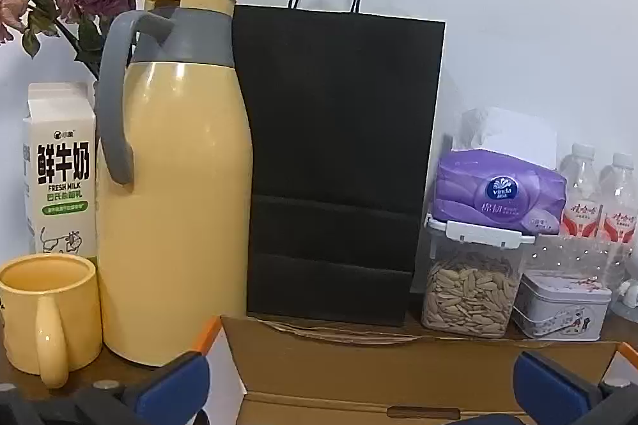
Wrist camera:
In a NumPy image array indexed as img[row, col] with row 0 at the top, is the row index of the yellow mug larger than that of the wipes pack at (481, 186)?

yes

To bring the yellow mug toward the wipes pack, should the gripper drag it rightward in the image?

yes

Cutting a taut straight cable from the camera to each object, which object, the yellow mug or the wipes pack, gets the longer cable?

the wipes pack

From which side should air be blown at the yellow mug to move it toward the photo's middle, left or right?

left

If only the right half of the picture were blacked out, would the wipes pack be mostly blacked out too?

yes

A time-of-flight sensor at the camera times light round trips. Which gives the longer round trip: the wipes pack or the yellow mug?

the wipes pack

